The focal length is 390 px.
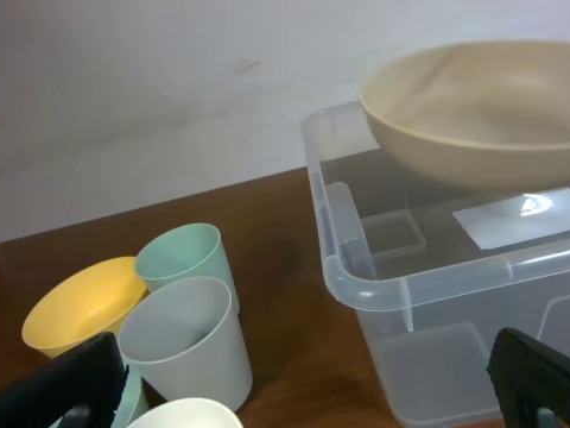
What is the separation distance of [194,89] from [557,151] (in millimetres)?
480

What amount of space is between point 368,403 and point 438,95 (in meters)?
0.264

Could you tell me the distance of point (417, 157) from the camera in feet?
0.796

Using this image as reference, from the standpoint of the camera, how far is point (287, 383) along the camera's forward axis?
29.1 centimetres

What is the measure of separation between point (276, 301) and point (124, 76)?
0.398m

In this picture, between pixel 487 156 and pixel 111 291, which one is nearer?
pixel 487 156

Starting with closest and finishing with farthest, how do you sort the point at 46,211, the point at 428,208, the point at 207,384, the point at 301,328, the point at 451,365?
the point at 451,365, the point at 207,384, the point at 301,328, the point at 428,208, the point at 46,211

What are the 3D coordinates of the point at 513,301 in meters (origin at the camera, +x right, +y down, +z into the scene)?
(0.109, 0.042, 0.176)

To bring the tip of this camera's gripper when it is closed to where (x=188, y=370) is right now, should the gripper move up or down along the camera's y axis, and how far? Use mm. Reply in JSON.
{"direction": "down", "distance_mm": 60}

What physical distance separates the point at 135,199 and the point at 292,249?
33.4 cm

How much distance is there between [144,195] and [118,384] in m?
0.585

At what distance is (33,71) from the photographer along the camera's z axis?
0.560 meters

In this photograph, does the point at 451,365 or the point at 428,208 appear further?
the point at 428,208

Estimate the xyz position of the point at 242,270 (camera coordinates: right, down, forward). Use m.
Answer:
(-0.046, 0.062, 0.429)

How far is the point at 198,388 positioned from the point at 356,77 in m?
0.462

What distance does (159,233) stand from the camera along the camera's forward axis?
55.9 cm

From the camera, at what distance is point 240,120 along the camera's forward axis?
1.914 ft

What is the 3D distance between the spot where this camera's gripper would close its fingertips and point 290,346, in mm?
238

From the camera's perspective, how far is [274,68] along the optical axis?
547 millimetres

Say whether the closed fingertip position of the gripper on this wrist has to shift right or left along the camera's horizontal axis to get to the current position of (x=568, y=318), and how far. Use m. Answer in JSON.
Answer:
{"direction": "right", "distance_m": 0.137}

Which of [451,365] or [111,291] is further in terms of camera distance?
[111,291]

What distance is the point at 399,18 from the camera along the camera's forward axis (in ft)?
1.692

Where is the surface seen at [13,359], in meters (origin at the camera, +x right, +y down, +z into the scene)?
(-0.275, 0.148, 0.407)

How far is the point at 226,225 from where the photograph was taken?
527 mm

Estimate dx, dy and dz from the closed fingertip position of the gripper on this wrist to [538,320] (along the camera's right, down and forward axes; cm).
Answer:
(12.2, 2.0, 8.9)

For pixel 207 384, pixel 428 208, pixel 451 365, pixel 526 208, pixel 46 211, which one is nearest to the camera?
pixel 451 365

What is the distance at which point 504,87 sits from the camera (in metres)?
0.333
